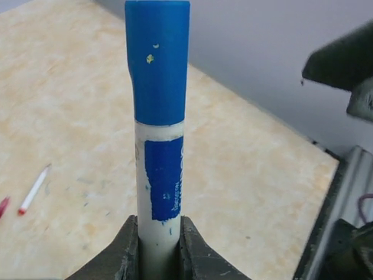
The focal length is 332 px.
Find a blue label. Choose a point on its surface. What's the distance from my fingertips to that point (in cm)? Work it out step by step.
Where the fingertips would meet: pixel (160, 225), depth ≈ 14.9 cm
Blue label: pixel (161, 182), depth ≈ 9.9 cm
Forward = object depth - fingertip depth = 9.9 - 14.9 = -5.0 cm
Right of the fingertips ≈ 0.0 cm
Down from the fingertips ≈ -1.9 cm
Distance = √(forward² + right² + down²) = √((-5.0)² + 0.0² + (-1.9)²) = 5.3 cm
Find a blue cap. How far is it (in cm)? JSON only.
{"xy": [157, 60], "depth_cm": 8.3}
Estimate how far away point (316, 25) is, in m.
0.592
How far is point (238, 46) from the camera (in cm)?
69.8
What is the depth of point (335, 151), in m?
0.723
